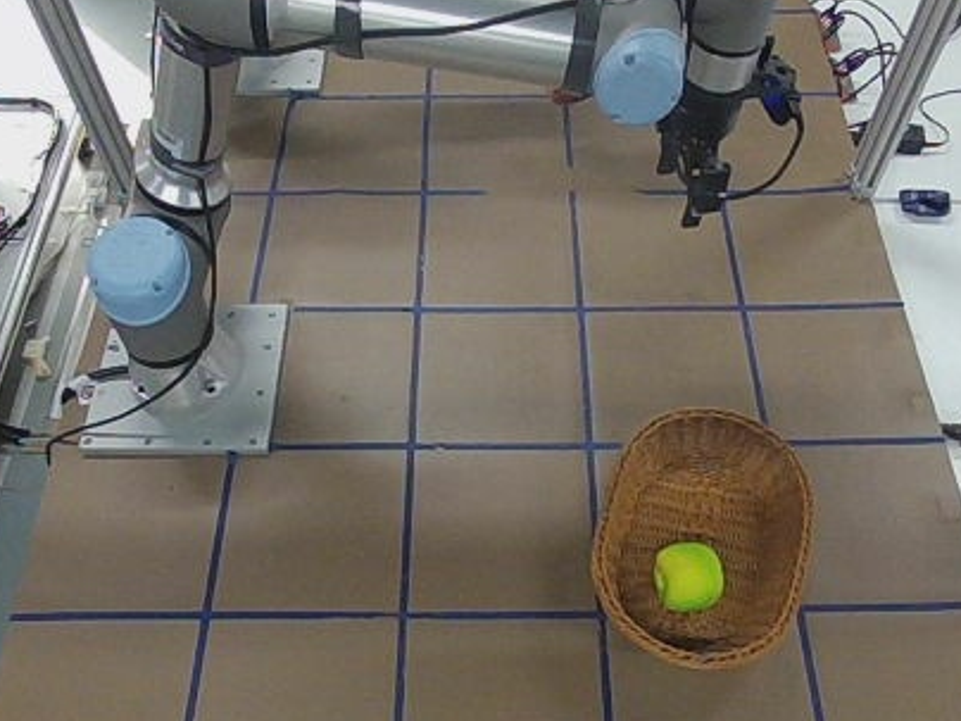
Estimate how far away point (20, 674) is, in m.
1.03
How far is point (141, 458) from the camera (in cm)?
117.5
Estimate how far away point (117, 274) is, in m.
1.02
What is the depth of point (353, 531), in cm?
112.0
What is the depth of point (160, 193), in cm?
106.8
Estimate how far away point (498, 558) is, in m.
1.10
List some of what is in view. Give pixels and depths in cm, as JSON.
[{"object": "small blue black device", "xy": [912, 201], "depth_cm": 149.6}]
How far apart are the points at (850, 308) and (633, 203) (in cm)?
37.4
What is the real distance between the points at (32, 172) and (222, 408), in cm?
168.3
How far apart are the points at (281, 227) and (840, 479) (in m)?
0.92
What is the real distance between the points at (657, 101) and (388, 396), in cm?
59.3
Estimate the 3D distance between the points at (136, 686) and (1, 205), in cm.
185.2
